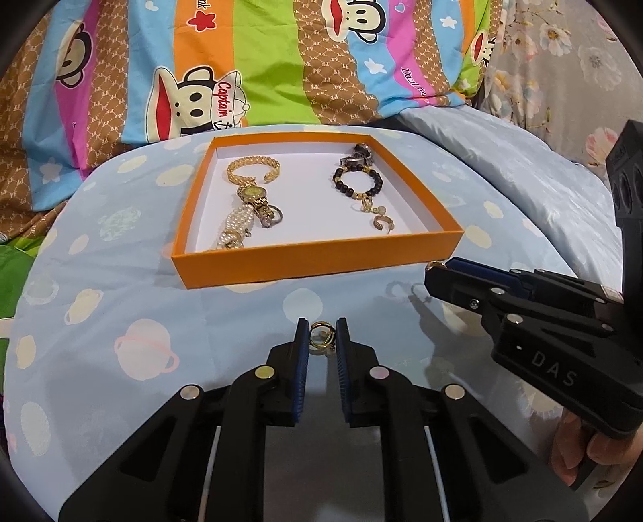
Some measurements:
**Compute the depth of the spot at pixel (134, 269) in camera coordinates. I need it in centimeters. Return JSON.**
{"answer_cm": 15.3}

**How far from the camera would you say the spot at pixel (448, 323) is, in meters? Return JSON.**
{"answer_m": 0.150}

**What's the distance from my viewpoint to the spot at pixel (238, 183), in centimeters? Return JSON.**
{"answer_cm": 23.6}

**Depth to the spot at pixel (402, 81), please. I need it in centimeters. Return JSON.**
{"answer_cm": 51.7}

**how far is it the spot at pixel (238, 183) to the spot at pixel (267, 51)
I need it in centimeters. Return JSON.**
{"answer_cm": 39.3}

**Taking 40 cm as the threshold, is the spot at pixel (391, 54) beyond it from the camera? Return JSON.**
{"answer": true}

